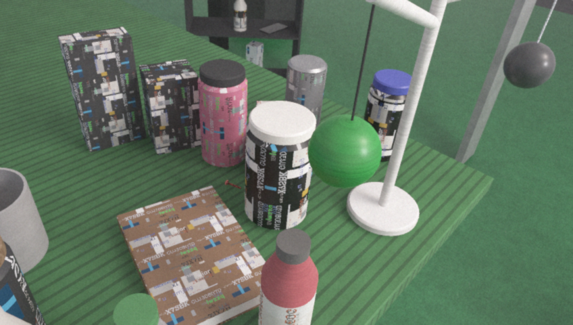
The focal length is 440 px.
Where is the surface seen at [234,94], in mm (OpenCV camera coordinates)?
(-72, -94, 601)

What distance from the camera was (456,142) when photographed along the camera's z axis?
2.129 m

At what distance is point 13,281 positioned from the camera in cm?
35.3

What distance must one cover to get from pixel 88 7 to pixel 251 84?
614 millimetres

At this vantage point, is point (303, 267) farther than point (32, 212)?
No

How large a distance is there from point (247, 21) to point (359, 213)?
6.595ft

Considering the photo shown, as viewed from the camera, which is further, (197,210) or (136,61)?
(136,61)

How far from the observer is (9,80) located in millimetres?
848

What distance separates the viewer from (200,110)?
0.633 metres

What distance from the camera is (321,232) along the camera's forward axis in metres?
0.583

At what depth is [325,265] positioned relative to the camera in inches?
21.22

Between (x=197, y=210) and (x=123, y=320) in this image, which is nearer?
(x=123, y=320)

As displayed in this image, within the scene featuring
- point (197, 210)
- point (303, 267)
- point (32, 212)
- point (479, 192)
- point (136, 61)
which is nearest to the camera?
point (303, 267)

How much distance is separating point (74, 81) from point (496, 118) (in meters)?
2.248

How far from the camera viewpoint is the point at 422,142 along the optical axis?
6.916 feet

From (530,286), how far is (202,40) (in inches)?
51.49

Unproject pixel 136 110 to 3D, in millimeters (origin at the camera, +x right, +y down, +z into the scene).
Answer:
(-237, -82, 689)

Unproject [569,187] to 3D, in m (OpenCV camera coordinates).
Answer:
(1.236, 0.111, 1.903)

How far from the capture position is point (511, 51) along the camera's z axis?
0.474 m

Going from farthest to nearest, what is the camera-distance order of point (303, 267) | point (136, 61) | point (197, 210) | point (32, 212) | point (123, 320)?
1. point (136, 61)
2. point (197, 210)
3. point (32, 212)
4. point (303, 267)
5. point (123, 320)

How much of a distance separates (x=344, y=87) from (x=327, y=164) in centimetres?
221.4

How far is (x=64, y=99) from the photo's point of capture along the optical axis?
0.806 metres

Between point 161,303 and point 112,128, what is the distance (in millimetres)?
334
